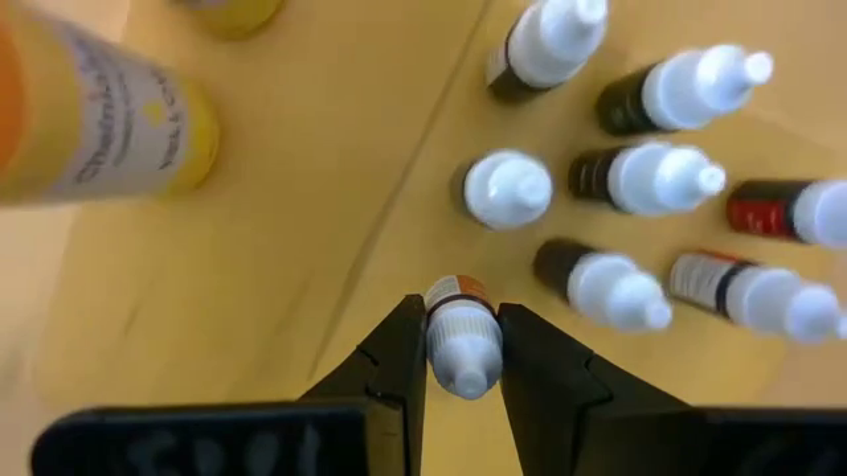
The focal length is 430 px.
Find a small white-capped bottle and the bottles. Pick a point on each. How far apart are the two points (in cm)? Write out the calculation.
Small white-capped bottle: at (462, 340), depth ≈ 8.9 cm
Bottles: at (622, 286), depth ≈ 9.5 cm
Offset in the image plane ≈ 3.8 cm
Depth offset = 9.5 − 8.9 = 0.6 cm
Straight-line distance = √(offset in the image plane² + depth offset²) = √(3.8² + 0.6²) = 3.8 cm
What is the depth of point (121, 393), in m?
0.13
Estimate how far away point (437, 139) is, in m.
0.13
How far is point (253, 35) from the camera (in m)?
0.12
